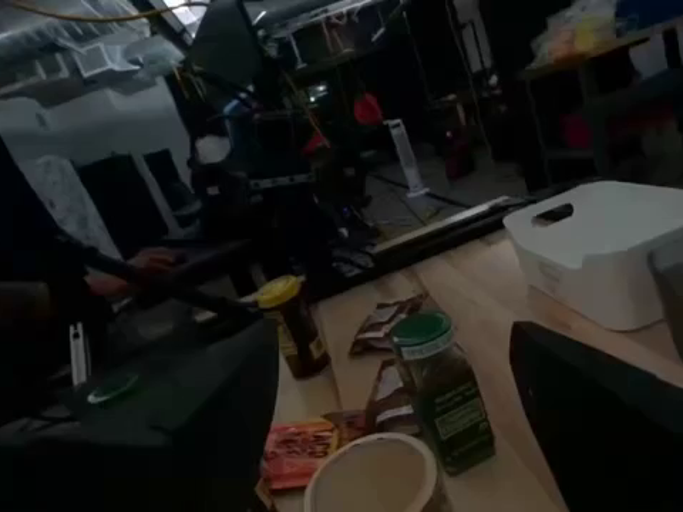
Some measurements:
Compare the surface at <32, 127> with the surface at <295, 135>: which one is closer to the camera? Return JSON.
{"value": "surface at <295, 135>"}
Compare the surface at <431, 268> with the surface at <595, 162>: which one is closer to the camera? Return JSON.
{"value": "surface at <431, 268>"}
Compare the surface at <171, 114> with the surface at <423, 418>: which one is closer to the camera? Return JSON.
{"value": "surface at <423, 418>"}
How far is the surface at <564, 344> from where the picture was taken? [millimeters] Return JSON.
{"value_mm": 87}
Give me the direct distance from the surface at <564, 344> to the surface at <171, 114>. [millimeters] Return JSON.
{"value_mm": 4666}
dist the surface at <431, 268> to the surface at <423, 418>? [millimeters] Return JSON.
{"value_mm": 409}
